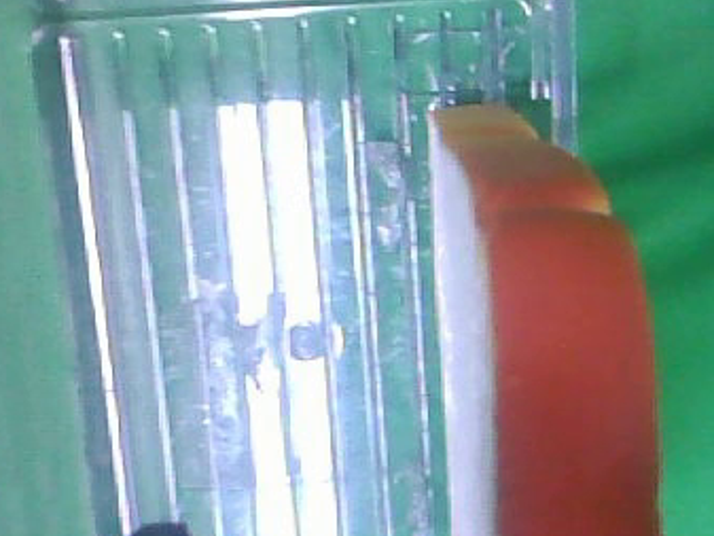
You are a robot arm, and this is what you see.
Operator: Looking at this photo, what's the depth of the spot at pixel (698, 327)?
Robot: 248 mm
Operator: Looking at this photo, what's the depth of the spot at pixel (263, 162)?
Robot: 261 mm
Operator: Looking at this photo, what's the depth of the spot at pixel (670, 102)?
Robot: 240 mm
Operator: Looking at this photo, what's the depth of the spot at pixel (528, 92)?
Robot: 246 mm
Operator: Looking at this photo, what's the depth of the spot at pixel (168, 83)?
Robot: 262 mm
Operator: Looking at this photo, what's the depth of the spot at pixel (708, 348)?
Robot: 248 mm
